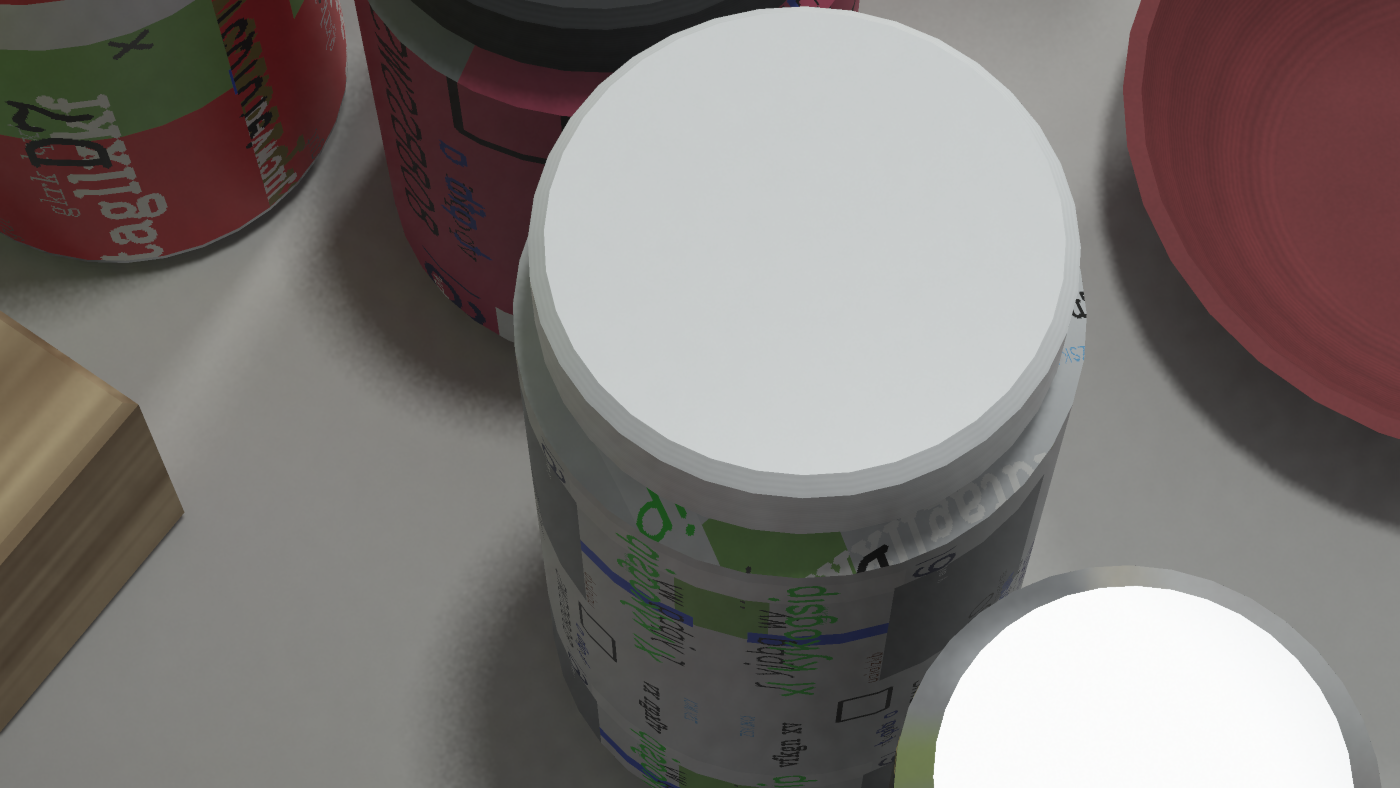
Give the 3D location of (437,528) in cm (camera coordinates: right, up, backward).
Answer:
(-4.2, -2.2, -47.0)

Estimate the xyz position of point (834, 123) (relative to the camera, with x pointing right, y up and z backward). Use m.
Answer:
(0.016, 0.032, -0.351)

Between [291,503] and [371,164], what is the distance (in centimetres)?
6.3

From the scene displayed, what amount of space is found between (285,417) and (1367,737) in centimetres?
21.5

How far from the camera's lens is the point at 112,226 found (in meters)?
0.47

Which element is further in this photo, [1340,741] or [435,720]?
[435,720]

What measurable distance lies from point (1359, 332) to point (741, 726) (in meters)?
0.14

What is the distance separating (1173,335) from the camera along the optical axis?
48.4 cm

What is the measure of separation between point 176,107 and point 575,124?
11.7cm

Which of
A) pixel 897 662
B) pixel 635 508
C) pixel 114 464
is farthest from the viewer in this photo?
pixel 114 464

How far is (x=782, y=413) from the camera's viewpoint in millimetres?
335

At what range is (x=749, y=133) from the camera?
35.0cm

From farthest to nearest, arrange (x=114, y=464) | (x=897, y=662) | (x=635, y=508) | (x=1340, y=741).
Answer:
(x=114, y=464) > (x=897, y=662) > (x=635, y=508) > (x=1340, y=741)

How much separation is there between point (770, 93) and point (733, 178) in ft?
0.04

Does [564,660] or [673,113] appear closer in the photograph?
[673,113]

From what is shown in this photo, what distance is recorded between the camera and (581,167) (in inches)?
13.70

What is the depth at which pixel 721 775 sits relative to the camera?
424 mm

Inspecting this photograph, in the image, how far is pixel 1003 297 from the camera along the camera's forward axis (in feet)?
1.12

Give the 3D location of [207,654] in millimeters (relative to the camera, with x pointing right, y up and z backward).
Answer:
(-78, -41, -461)

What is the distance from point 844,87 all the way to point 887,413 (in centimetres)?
4.3

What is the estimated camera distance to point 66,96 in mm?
436

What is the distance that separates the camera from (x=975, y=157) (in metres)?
0.35
